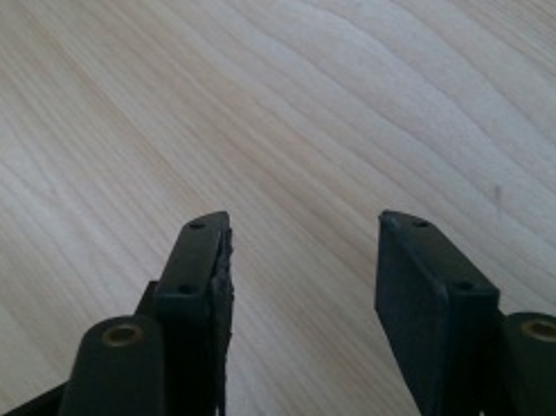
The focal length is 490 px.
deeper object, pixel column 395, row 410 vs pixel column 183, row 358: Pixel column 395, row 410.
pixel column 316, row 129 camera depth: 16 cm.
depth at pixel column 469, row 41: 16 cm.
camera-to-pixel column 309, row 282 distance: 15 cm.
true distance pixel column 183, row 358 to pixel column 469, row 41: 14 cm.
